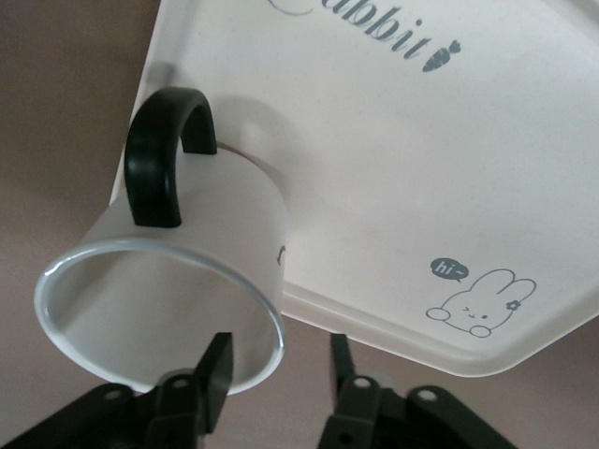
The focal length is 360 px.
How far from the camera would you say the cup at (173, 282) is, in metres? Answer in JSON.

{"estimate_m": 0.205}

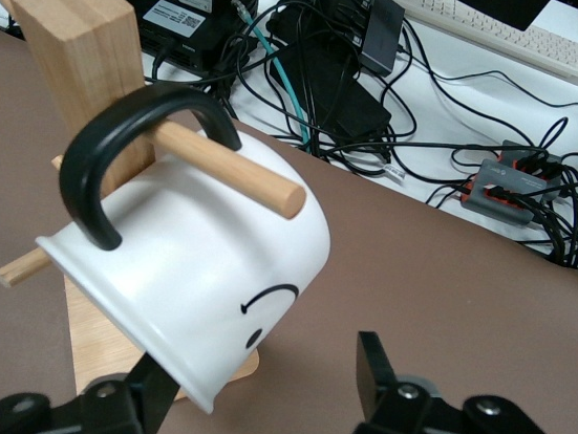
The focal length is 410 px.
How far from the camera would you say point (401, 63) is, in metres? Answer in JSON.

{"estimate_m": 0.679}

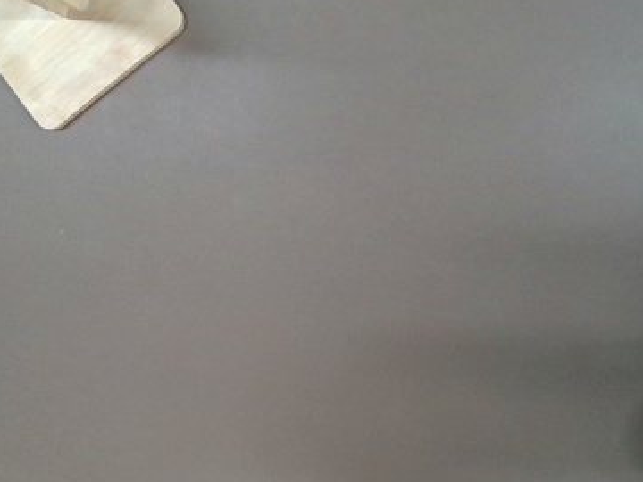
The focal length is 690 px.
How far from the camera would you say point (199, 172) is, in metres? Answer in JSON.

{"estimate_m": 0.615}

